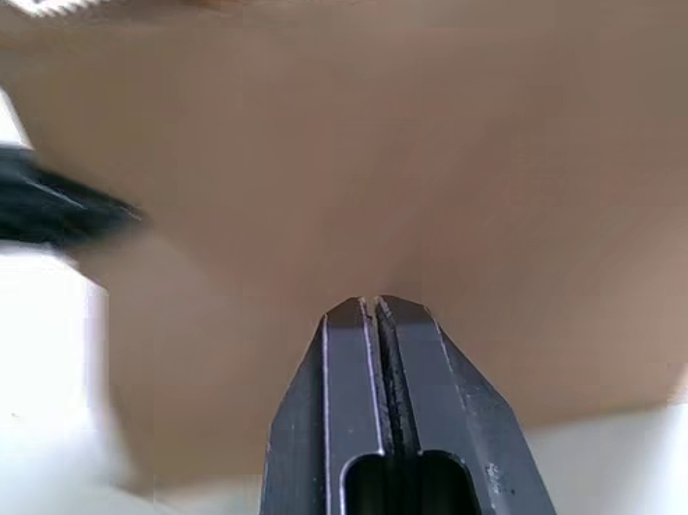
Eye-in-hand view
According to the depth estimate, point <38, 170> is 12.9 centimeters from the camera.
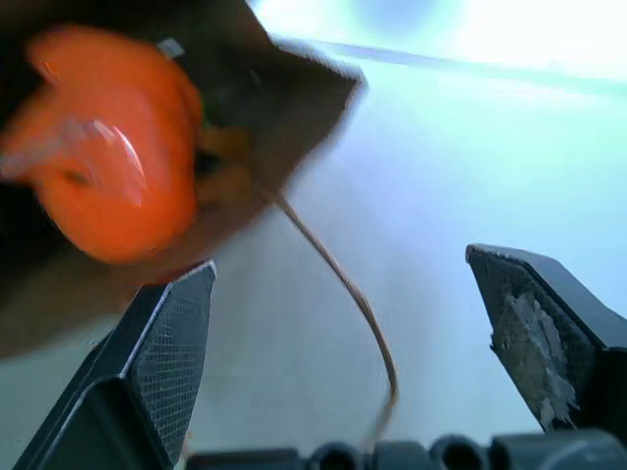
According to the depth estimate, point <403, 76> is 24.9 centimeters from the camera.
